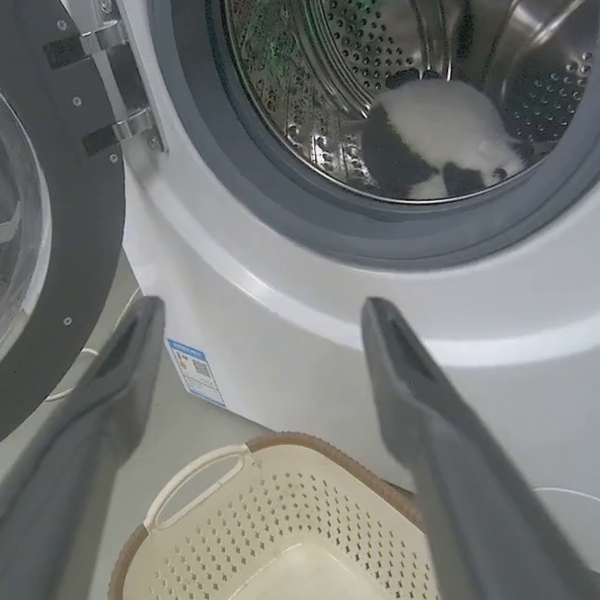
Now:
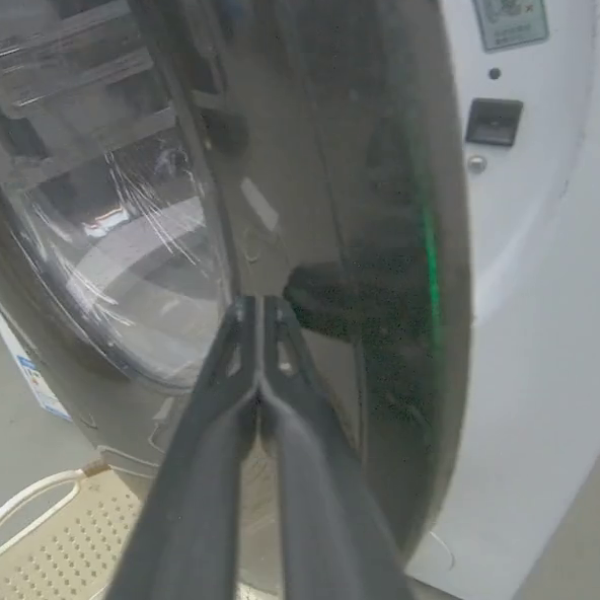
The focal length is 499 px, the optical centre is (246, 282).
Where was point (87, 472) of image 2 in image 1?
[251, 447]
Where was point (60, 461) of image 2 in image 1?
[206, 444]
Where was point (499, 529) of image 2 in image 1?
out of view
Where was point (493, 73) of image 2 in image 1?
out of view
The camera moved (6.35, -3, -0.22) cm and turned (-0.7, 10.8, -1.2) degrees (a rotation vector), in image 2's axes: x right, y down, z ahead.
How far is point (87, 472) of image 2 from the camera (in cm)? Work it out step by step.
Match in image 1: (251, 447)
Lens distortion: small
Corrected for the turn = (251, 447) rotated by (0.7, -10.8, 1.2) degrees = (153, 442)
Parallax in x = 153 − 87 = 66 px
Pixels from centre = 153 − 246 = -93 px
Depth = (focal length × move right − pixels from centre × move ahead) ÷ parallax = (499 × 6.35 − (-93) × (-0.22)) ÷ 66 = (3168.65 − 20.46) ÷ 66 = 3148.19 ÷ 66 = 47.7 cm
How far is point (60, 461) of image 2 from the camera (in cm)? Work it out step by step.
Match in image 1: (206, 444)
Lens distortion: small
Corrected for the turn = (206, 444) rotated by (0.7, -10.8, 1.2) degrees = (106, 441)
Parallax in x = 106 − 60 = 46 px
Pixels from centre = 106 − 246 = -140 px
Depth = (focal length × move right − pixels from centre × move ahead) ÷ parallax = (499 × 6.35 − (-140) × (-0.22)) ÷ 46 = (3168.65 − 30.8) ÷ 46 = 3137.85 ÷ 46 = 68.2 cm
